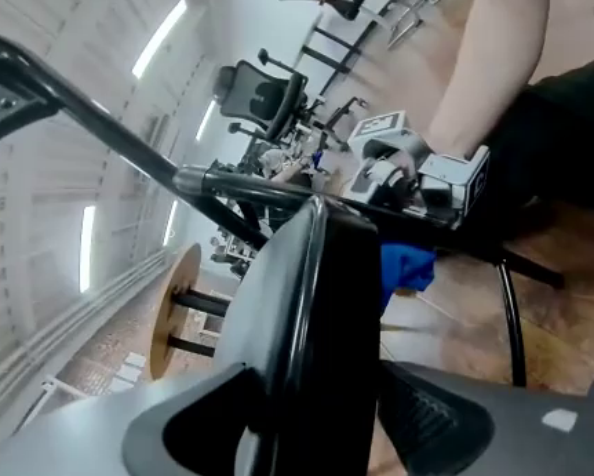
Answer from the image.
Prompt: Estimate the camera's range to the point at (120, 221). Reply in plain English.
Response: I'd estimate 3.40 m.

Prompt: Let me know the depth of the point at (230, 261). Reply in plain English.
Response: Around 5.05 m.

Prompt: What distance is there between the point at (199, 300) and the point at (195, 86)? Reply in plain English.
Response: 5.28 m or so.

